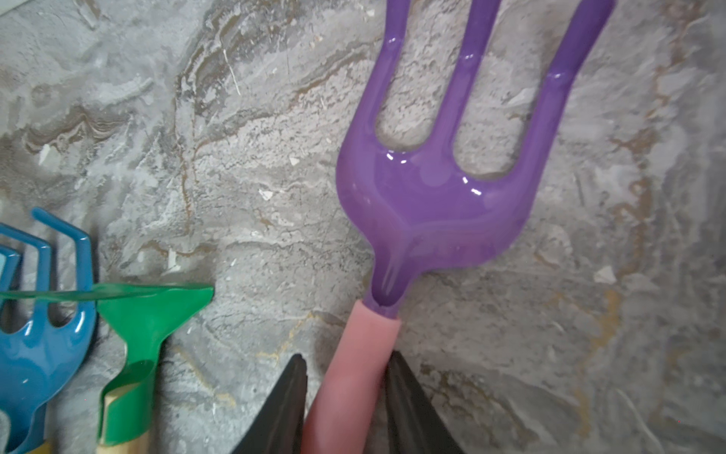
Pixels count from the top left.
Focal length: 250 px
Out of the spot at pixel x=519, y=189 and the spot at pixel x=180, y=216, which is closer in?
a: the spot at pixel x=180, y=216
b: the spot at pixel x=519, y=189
b
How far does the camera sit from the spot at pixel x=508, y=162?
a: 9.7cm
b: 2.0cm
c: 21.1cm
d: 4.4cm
a
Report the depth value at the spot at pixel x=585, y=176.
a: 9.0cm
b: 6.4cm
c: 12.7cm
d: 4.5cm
a
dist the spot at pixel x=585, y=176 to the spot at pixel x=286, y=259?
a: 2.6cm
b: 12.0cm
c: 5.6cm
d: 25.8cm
b
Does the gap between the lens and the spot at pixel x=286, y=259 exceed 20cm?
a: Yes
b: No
b
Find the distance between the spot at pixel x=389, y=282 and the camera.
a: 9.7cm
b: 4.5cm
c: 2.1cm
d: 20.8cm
a
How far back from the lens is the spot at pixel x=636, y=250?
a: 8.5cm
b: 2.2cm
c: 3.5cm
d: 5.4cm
a
